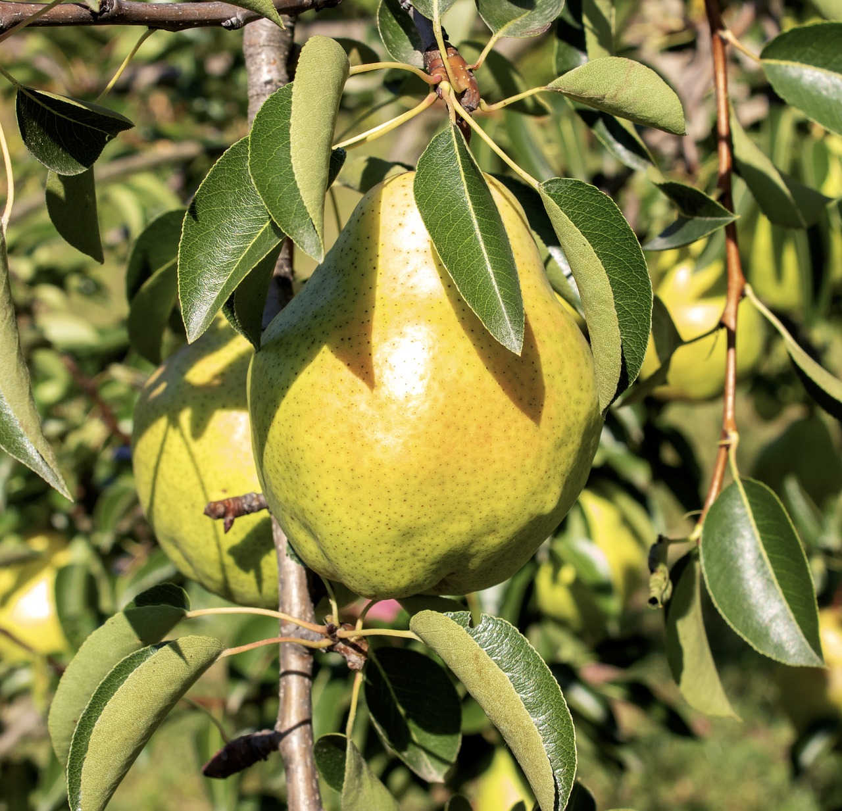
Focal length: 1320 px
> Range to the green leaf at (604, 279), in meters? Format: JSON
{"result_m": 0.301}
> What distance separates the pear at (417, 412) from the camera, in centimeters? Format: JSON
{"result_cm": 30.1}
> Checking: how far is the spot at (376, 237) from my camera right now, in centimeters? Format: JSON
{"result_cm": 32.5}
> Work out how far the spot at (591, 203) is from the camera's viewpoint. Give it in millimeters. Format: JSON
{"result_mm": 318}
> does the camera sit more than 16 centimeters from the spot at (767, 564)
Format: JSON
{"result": true}
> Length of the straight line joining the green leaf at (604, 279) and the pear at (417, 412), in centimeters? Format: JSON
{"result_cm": 5.2}
